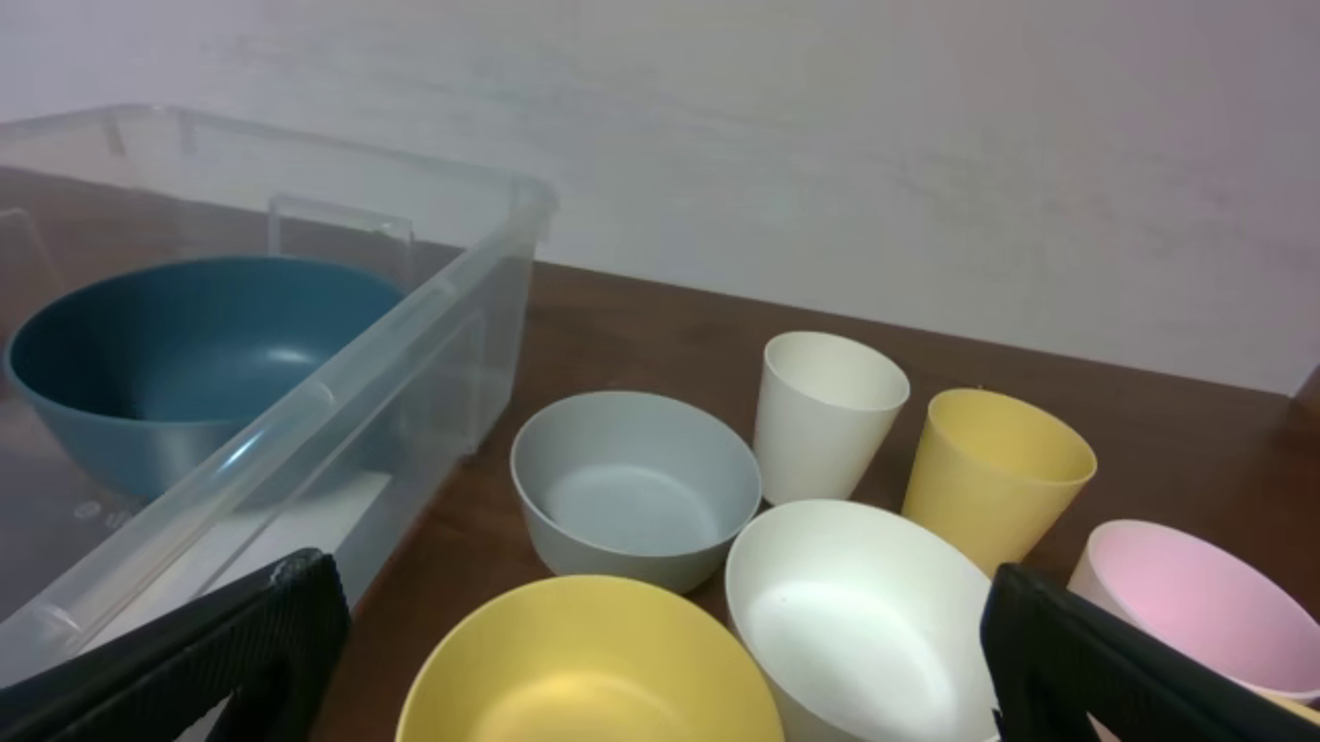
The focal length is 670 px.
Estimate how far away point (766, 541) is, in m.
0.302
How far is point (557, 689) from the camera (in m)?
0.259
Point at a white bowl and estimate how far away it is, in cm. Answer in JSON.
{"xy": [859, 594], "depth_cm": 31.9}
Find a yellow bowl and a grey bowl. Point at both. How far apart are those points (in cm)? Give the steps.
Yellow bowl: at (588, 660), depth ≈ 26.2 cm
Grey bowl: at (634, 470), depth ≈ 38.0 cm
Offset in the image plane ≈ 5.9 cm
Depth offset = 38.0 - 26.2 = 11.8 cm
Total distance = √(offset in the image plane² + depth offset²) = √(5.9² + 11.8²) = 13.2 cm
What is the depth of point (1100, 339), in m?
0.603
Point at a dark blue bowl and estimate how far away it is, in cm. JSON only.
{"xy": [161, 353], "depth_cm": 35.2}
